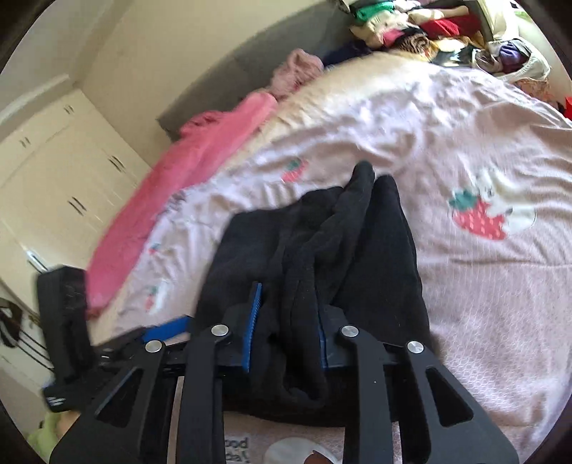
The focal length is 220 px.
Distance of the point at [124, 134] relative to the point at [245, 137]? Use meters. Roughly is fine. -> 2.47 m
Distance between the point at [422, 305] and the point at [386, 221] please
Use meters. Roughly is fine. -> 0.08 m
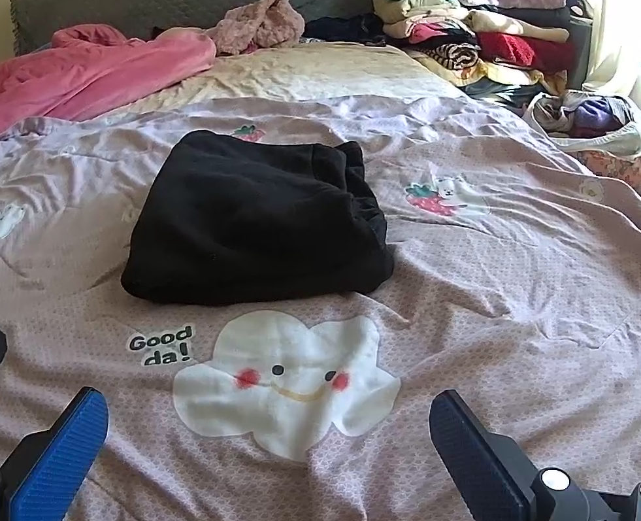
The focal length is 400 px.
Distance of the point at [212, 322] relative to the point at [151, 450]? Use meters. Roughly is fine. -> 0.10 m
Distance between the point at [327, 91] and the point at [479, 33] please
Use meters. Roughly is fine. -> 1.09 m
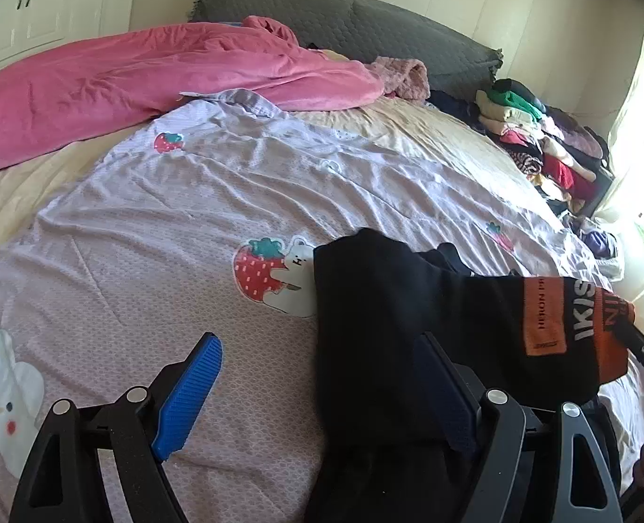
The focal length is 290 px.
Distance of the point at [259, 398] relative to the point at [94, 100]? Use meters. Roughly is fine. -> 0.65 m
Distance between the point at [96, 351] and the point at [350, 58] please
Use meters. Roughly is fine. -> 1.95 m
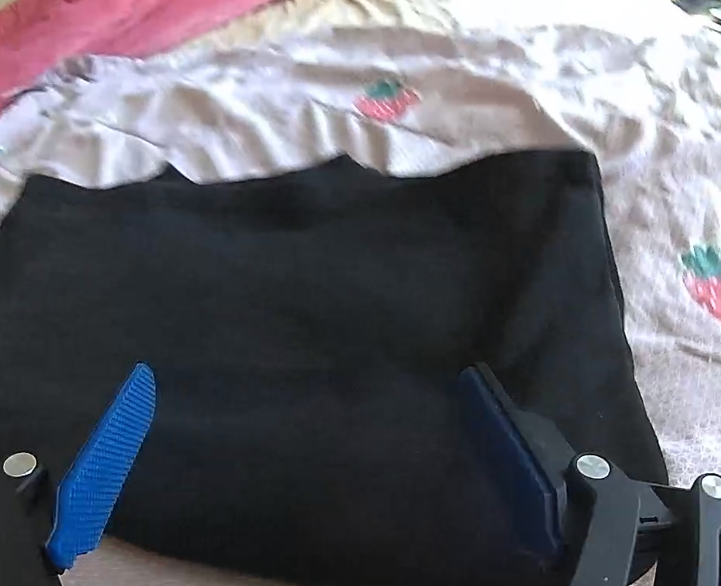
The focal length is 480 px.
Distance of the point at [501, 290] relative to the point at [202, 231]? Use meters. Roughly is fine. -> 0.18 m
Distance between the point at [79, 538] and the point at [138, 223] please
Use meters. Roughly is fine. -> 0.26 m
